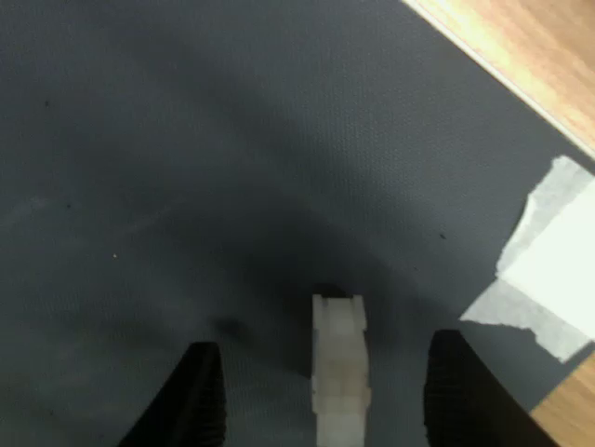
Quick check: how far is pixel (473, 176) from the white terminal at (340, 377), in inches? 2.1 inches
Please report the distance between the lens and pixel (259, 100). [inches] 4.7 inches
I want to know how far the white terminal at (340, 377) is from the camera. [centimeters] 11.5 centimeters
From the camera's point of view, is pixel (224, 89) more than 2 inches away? Yes
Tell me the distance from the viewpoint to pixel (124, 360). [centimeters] 14.0 centimeters
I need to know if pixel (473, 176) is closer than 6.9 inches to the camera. Yes
